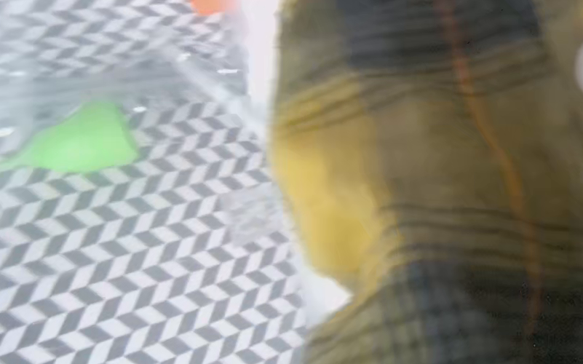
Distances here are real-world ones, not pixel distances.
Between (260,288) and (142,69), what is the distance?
1.120 ft

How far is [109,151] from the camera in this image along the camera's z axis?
788 mm

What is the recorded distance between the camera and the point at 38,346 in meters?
0.74

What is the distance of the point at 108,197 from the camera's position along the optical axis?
2.609 ft

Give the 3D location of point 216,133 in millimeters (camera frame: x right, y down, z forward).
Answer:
(-99, -69, 828)

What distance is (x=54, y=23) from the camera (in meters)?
0.70

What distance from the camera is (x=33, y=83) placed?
0.80 metres

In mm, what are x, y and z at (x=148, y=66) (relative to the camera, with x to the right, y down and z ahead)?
(-189, -158, 821)

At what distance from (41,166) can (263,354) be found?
1.201 ft

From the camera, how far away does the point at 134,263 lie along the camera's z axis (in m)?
0.78

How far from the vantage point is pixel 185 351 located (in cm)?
75.8

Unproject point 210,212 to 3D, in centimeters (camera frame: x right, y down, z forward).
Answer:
(-10.3, 4.0, 80.3)

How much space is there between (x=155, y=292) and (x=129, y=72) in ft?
0.96

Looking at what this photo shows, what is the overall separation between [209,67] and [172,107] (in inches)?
3.62

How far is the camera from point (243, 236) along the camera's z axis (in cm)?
80.1

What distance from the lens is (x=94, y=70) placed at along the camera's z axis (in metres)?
0.80
